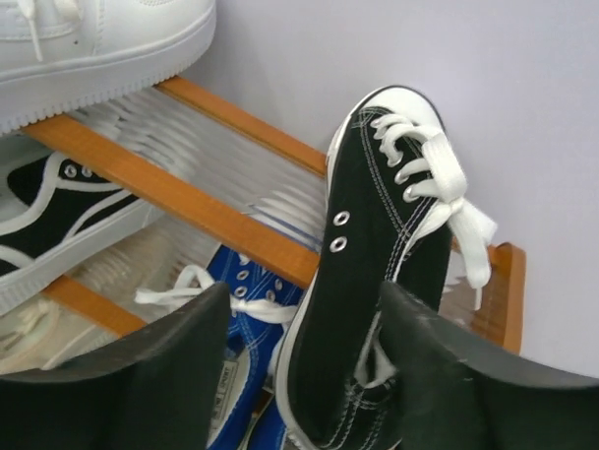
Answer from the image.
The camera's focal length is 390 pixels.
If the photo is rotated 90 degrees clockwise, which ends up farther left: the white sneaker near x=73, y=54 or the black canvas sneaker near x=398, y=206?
The black canvas sneaker
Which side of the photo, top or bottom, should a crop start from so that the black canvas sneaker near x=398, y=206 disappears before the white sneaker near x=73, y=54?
Bottom
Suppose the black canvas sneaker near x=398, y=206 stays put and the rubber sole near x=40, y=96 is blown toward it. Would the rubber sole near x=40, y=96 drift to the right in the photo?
Yes
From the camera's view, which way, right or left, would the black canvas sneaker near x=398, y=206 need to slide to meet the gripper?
Left
